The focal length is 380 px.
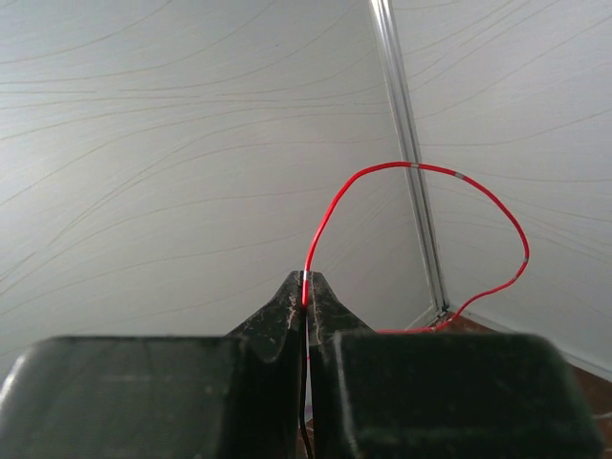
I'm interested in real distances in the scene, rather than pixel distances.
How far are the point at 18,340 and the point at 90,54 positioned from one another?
0.462 meters

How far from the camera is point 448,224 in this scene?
91.4 cm

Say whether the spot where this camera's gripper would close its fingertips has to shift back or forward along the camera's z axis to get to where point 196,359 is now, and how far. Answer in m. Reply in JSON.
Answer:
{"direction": "back", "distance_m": 0.116}

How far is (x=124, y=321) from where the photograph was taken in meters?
0.661

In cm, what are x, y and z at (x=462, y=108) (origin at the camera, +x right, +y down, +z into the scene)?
(30.4, -24.5, 73.8)

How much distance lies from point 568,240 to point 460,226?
0.241m

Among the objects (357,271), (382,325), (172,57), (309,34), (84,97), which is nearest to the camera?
(84,97)

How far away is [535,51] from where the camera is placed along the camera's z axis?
0.583 m

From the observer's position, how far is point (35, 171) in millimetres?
557

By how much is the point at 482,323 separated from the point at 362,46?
0.715 meters

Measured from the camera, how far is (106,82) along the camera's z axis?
58.1 centimetres

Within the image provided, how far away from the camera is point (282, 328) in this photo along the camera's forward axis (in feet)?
0.281

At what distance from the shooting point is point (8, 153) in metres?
0.537

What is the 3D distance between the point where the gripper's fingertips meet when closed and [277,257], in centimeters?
64.3

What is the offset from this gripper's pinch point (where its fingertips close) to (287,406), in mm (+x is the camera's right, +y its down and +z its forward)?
(3, 8, -93)

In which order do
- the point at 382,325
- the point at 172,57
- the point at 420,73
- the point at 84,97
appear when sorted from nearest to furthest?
the point at 84,97
the point at 172,57
the point at 420,73
the point at 382,325

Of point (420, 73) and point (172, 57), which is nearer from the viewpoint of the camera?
point (172, 57)

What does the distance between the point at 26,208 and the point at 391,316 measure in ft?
2.683

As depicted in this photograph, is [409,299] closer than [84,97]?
No

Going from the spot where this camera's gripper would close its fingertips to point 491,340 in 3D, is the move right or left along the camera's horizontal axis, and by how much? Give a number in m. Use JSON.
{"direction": "right", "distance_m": 0.022}

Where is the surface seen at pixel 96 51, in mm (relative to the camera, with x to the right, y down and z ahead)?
(-324, -277, 567)

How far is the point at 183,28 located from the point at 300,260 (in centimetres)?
48.7

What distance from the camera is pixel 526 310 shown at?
2.724ft

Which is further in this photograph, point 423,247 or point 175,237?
point 423,247

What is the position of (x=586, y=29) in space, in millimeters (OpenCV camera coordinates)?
(386, -282, 517)

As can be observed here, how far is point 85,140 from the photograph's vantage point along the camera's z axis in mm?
581

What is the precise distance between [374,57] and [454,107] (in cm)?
20.9
